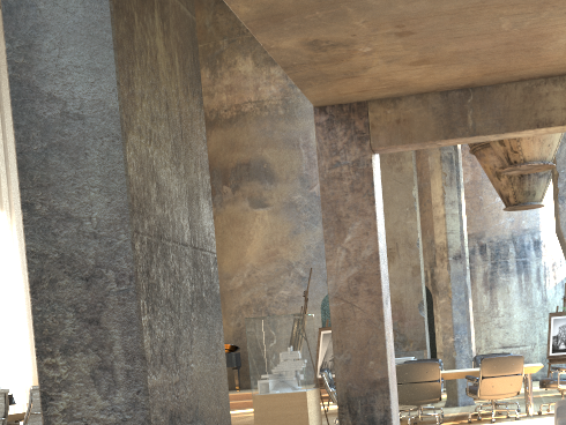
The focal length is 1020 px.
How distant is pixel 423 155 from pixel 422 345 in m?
8.25

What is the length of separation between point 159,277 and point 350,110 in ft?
25.6

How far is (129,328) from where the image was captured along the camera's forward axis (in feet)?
12.8

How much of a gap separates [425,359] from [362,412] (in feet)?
14.1

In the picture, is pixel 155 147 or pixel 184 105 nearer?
pixel 155 147

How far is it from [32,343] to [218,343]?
1730cm

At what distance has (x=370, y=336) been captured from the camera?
1137cm

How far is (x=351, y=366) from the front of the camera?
1137cm

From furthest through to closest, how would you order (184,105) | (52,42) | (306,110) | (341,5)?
(306,110) > (341,5) > (184,105) > (52,42)

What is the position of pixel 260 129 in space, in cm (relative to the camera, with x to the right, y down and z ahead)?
(-54, -198, 2600)

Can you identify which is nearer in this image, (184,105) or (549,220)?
(184,105)

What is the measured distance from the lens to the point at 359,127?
1167 cm

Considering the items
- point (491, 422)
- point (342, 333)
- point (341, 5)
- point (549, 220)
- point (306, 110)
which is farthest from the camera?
point (306, 110)

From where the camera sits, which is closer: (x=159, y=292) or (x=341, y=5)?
(x=159, y=292)

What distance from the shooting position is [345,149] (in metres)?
11.7

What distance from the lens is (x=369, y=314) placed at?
11.4 m

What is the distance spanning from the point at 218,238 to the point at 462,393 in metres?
10.5

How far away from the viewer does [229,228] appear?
25962mm

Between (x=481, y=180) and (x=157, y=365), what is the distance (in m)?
21.3

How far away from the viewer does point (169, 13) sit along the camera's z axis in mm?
4751

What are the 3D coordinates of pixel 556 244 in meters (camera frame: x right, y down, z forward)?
(6.60, 0.74, 24.62)

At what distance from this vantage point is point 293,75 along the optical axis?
10.5 metres

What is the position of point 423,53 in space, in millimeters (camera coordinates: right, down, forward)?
(1335, -1471, 10039)
